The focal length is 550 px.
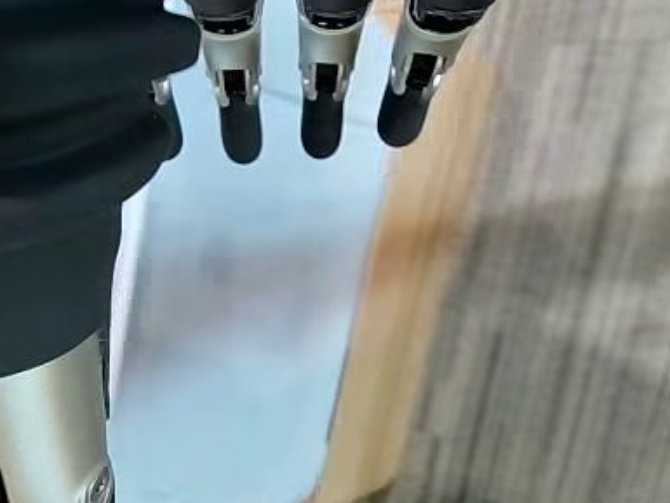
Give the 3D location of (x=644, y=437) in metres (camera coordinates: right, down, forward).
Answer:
(0.296, 0.179, 0.553)

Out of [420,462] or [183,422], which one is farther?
[420,462]

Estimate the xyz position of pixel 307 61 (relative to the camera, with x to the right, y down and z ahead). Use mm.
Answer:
(-8, -53, 153)

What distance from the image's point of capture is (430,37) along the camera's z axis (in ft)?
0.444

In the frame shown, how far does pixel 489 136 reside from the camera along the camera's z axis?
2.044 feet

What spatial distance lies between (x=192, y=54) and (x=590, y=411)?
60.4 centimetres

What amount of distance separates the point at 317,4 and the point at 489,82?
0.527 meters

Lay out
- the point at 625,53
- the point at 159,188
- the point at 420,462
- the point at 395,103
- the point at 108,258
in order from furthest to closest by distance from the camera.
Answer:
the point at 420,462 > the point at 625,53 > the point at 159,188 > the point at 395,103 > the point at 108,258

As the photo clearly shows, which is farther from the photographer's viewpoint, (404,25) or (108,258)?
(404,25)

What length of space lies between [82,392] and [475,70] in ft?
1.871

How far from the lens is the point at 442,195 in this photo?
58.1 cm

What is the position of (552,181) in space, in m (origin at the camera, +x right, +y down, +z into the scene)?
(0.224, -0.072, 0.591)

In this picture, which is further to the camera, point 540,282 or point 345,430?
point 540,282

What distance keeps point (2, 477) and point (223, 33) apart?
11.1 centimetres

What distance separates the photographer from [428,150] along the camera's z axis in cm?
53.1

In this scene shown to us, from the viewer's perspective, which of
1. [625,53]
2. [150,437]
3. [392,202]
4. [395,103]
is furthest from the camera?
[625,53]

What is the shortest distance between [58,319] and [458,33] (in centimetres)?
11.2

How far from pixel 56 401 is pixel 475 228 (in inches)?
23.29

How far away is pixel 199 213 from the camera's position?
0.955ft

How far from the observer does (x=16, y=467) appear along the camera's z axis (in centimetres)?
7.1

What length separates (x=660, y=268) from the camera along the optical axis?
0.549 m

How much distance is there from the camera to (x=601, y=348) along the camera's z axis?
0.569m

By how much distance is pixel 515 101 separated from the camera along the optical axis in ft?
2.002
